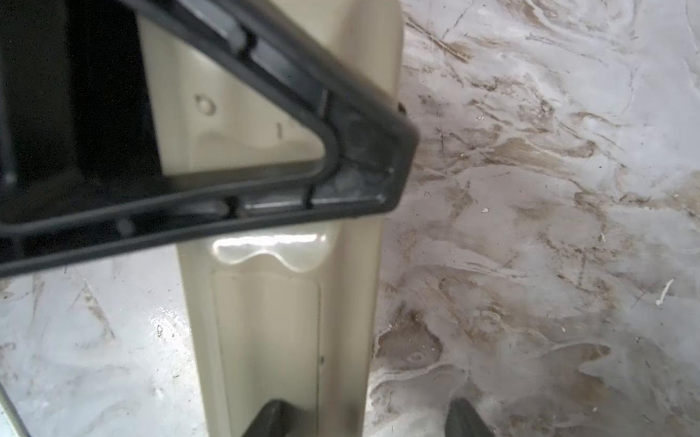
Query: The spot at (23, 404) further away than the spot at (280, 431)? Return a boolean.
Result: True
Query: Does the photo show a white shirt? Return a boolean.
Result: False
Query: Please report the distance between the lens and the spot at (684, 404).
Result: Roughly 7.3 in.
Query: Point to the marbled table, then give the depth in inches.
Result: (638, 230), 8.2 in
